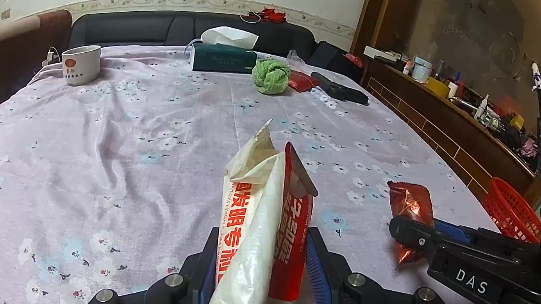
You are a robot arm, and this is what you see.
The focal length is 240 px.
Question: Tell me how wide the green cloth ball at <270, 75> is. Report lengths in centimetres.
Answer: 7.2cm

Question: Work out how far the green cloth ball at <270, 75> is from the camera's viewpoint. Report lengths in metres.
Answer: 0.424m

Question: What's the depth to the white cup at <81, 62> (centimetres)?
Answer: 30.7cm

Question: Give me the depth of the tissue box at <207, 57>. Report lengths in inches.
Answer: 18.4in

